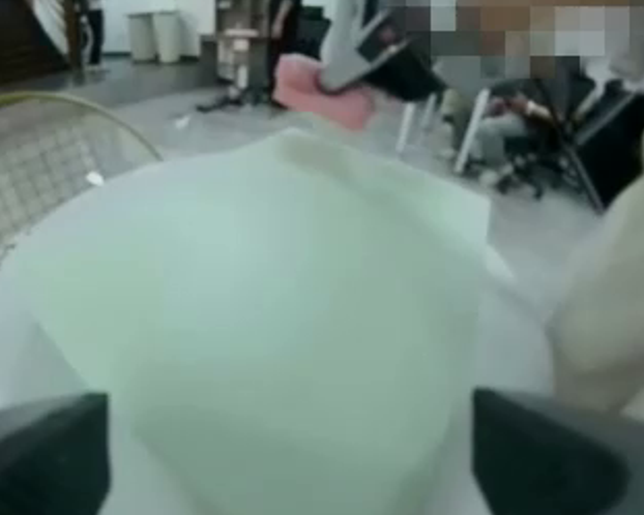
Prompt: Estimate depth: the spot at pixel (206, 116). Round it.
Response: 2.6 metres

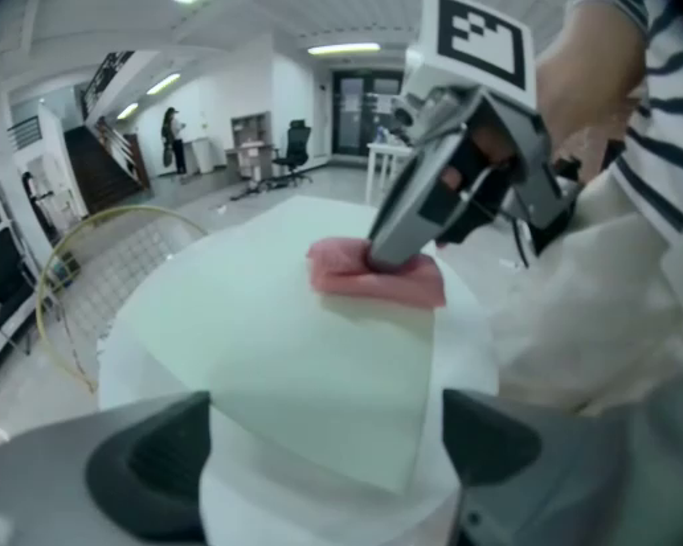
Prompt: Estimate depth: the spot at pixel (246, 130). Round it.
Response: 2.9 metres

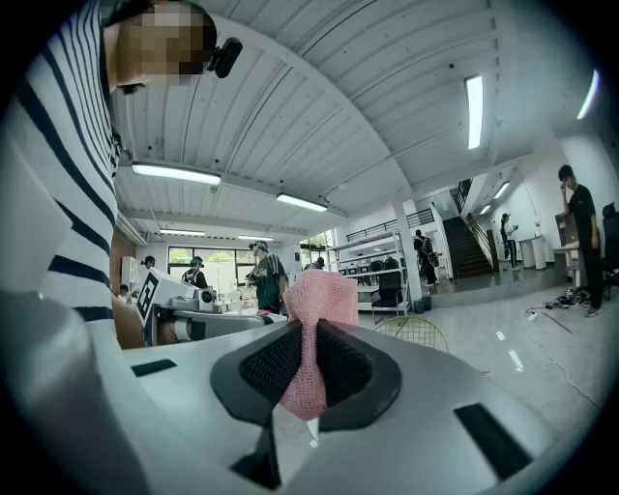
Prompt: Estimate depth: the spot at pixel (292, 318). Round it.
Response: 0.1 metres

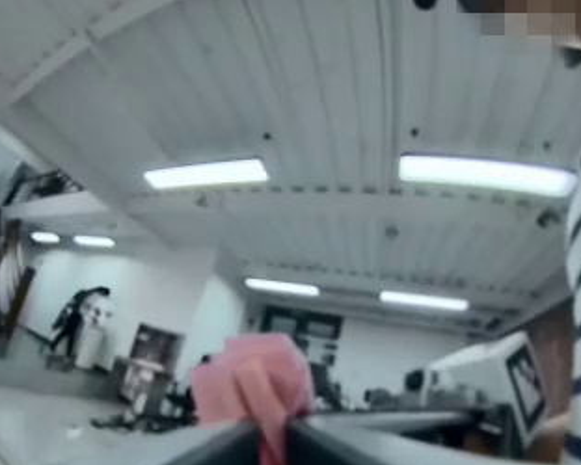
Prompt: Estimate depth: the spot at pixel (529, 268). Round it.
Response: 2.9 metres

